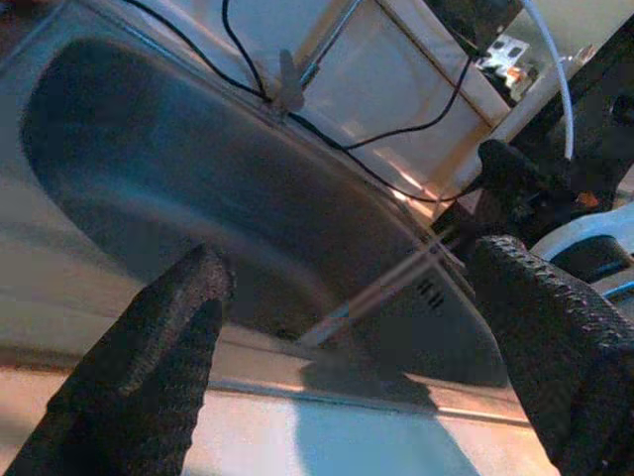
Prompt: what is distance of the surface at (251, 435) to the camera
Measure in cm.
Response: Approximately 14.5 cm.

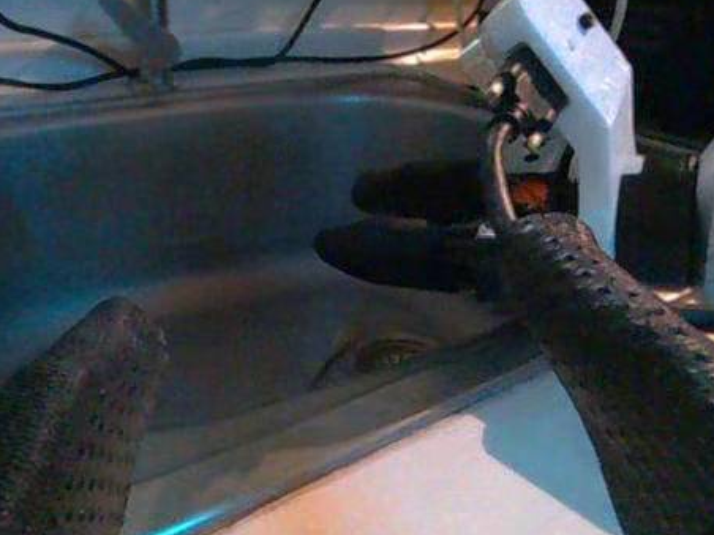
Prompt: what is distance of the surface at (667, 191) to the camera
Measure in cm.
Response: Approximately 20.3 cm.

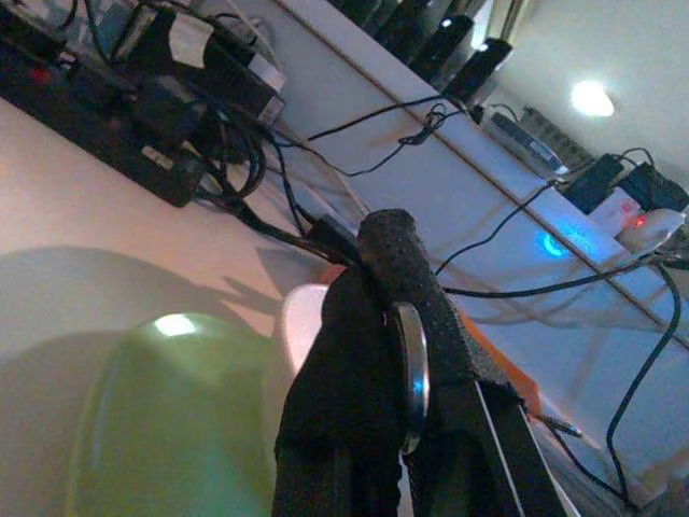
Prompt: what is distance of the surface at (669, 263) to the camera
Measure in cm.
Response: Approximately 51.0 cm.

